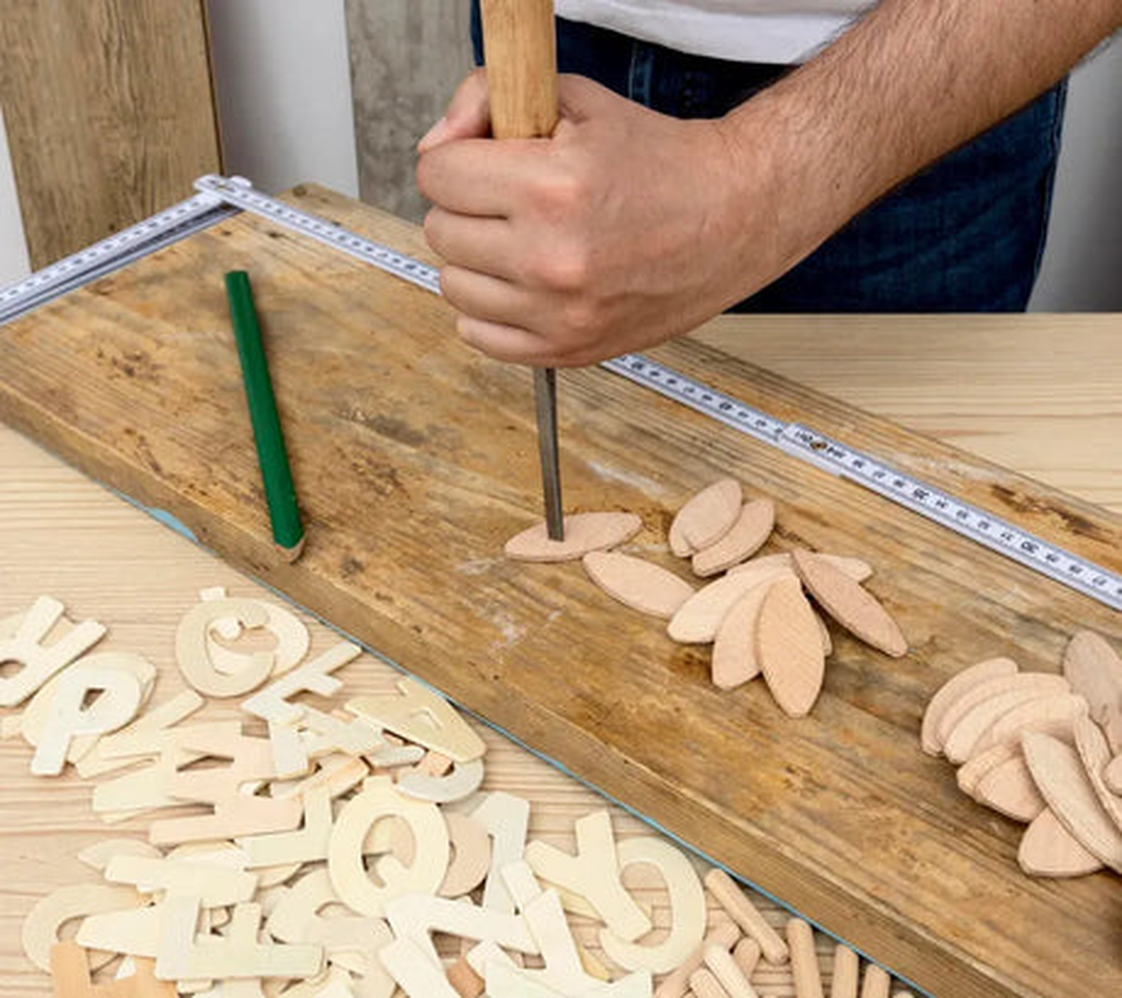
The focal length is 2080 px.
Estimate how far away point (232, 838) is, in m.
0.771
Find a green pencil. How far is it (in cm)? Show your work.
Location: (264, 418)
Endpoints: (235, 272), (293, 560)
Size in the image = sqrt((293 - 235)**2 + (560 - 272)**2) = 294 px
Real size ~ 12.7 cm
Distance = focal length * real size / size in the image = 2080 * 12.7 / 294 = 89.9 cm
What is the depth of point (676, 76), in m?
1.065
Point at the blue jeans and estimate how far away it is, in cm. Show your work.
Location: (908, 225)
Endpoints: (474, 20), (1040, 259)
Size in the image = sqrt((1040 - 474)**2 + (259 - 20)**2) = 614 px
Real size ~ 32.9 cm
Distance = focal length * real size / size in the image = 2080 * 32.9 / 614 = 111.5 cm
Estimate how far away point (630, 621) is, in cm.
83.1
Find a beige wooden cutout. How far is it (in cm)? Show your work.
Location: (225, 947)
Endpoints: (162, 938), (320, 962)
Size in the image = sqrt((320 - 162)**2 + (962 - 938)**2) = 160 px
Real size ~ 5.6 cm
Distance = focal length * real size / size in the image = 2080 * 5.6 / 160 = 72.8 cm
